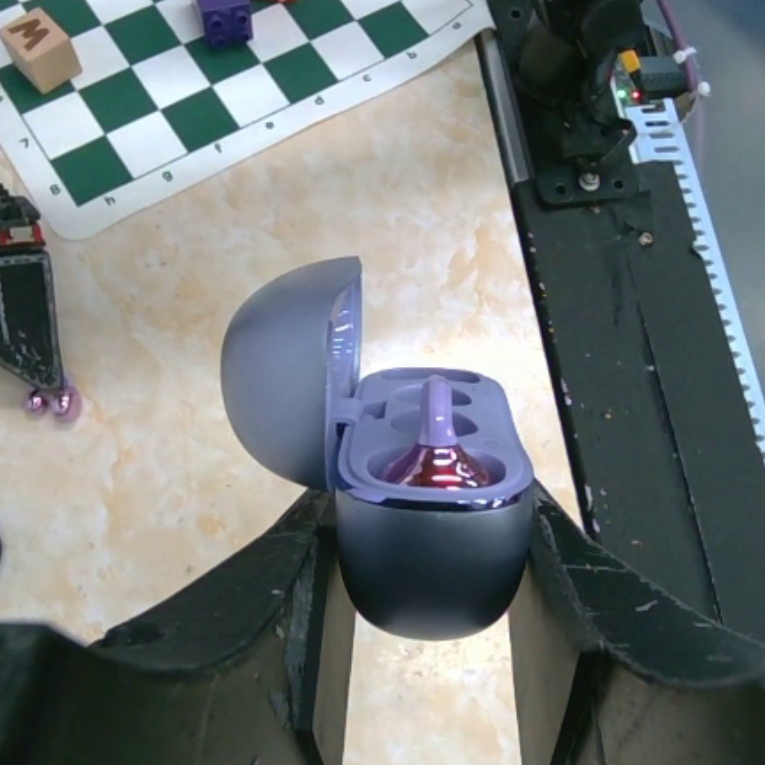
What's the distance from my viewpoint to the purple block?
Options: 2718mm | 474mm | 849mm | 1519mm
474mm
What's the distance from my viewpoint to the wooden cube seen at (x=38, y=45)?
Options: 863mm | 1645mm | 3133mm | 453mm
453mm
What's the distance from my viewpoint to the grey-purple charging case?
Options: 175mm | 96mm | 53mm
96mm
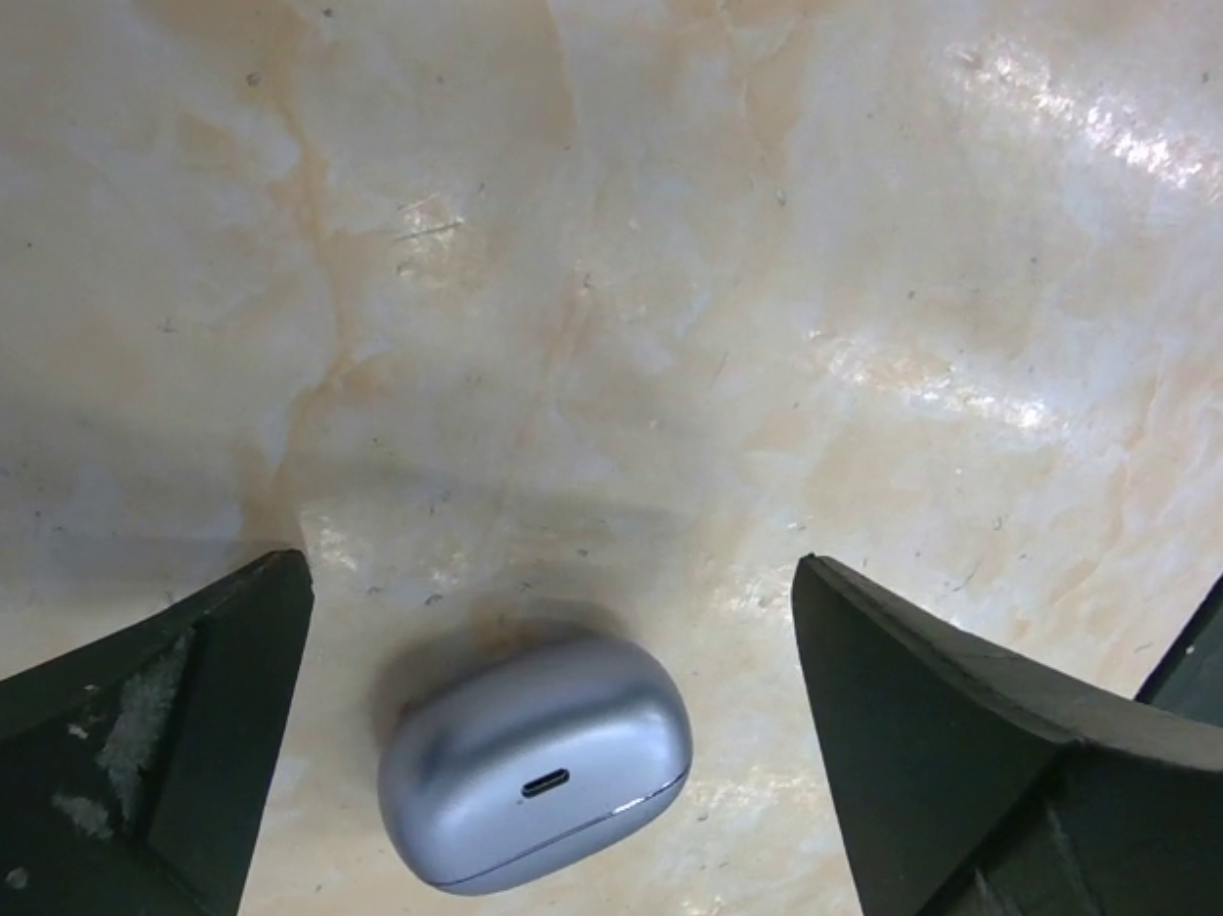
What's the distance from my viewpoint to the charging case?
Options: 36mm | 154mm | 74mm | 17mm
154mm
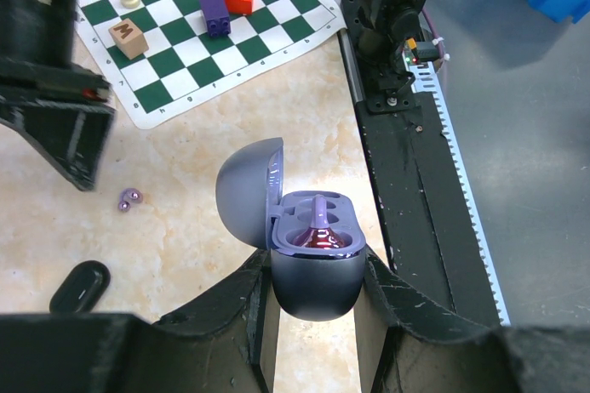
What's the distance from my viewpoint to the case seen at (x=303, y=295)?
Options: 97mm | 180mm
97mm
